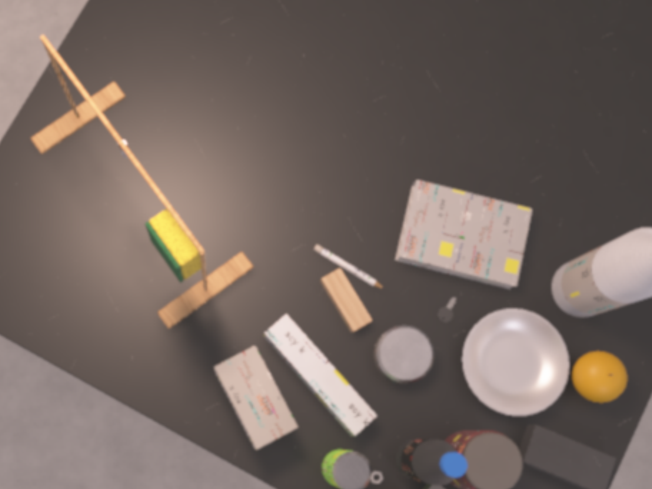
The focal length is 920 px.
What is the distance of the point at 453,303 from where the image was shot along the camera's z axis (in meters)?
1.44

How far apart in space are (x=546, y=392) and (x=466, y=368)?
0.412 feet

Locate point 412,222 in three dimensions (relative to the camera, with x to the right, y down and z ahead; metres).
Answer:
(0.131, -0.034, 1.424)

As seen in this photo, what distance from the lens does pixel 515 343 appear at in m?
1.43

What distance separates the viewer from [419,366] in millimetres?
1376

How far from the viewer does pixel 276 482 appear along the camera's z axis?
1352mm

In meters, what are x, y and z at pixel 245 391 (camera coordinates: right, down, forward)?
(-0.114, 0.208, 1.296)

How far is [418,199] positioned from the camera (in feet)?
4.70

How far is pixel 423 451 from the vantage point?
4.060ft

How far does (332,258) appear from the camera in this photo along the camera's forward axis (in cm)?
142.1

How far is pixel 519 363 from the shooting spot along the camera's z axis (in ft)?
4.68

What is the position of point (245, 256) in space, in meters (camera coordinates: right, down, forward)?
(-0.124, 0.019, 1.404)

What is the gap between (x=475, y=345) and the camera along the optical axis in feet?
4.64
